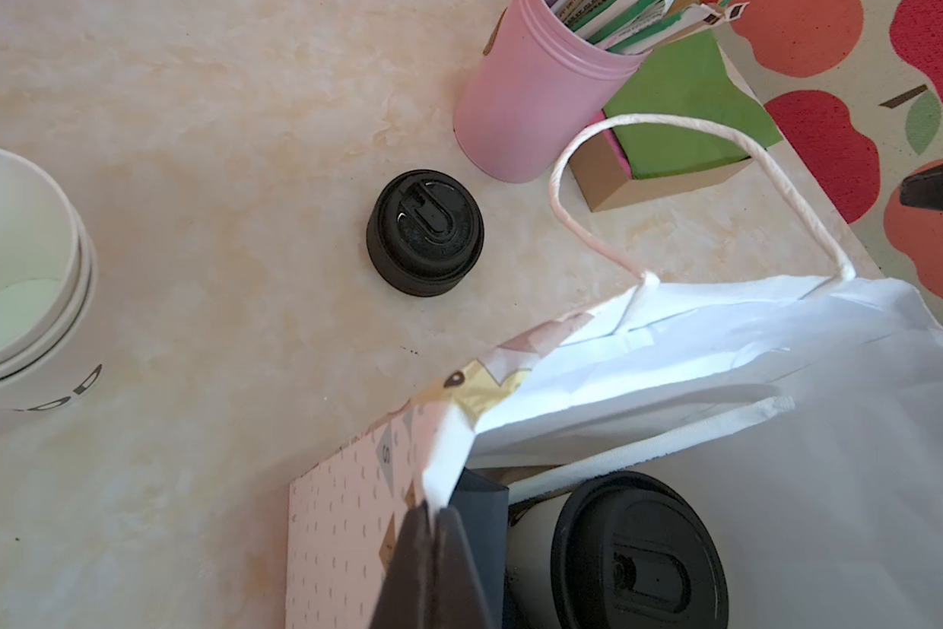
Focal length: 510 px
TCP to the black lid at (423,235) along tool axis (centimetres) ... 28
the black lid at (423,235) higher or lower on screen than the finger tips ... higher
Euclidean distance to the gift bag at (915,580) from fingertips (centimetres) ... 22
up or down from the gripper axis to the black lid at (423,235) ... down
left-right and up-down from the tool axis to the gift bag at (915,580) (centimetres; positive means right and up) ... (19, -11)
